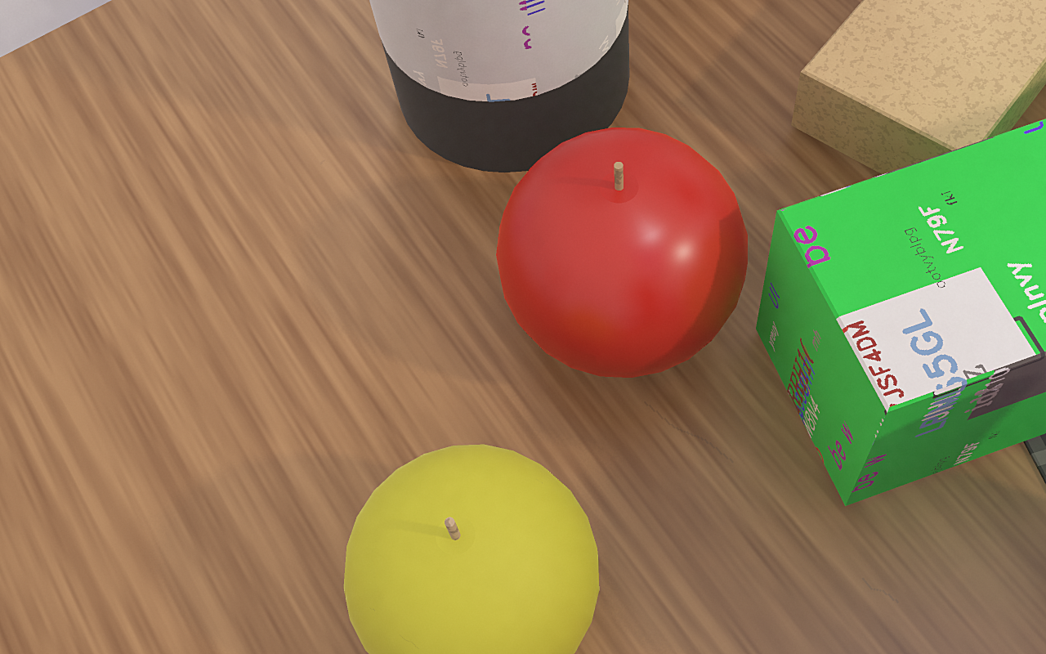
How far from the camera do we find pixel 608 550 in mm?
351

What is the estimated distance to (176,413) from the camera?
387mm

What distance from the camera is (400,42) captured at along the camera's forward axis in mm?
379

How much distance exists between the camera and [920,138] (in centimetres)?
37.7

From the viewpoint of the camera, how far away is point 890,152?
392 millimetres

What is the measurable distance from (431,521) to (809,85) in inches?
8.01

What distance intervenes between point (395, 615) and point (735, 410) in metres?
0.134

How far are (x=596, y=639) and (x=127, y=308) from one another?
19.9 centimetres

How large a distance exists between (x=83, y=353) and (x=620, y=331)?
0.193 meters

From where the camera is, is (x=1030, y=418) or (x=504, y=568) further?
(x=1030, y=418)

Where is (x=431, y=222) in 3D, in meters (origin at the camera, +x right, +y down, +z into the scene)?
(-0.033, -0.037, 0.413)

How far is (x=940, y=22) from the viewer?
0.395 meters

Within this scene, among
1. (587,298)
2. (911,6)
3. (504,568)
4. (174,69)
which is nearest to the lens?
(504,568)

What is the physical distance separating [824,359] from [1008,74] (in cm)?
13.3

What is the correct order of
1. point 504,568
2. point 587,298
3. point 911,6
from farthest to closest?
point 911,6
point 587,298
point 504,568

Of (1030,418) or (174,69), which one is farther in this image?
(174,69)

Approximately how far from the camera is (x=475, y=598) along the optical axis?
28.5 centimetres

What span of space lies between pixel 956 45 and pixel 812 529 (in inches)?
6.71

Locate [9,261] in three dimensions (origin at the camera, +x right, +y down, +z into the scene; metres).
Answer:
(-0.186, -0.024, 0.422)

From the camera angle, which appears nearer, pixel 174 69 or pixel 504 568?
pixel 504 568

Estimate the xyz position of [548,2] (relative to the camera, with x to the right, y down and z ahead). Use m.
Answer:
(0.008, -0.098, 0.351)

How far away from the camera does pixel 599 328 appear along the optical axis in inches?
12.97

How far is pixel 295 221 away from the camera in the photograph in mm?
419
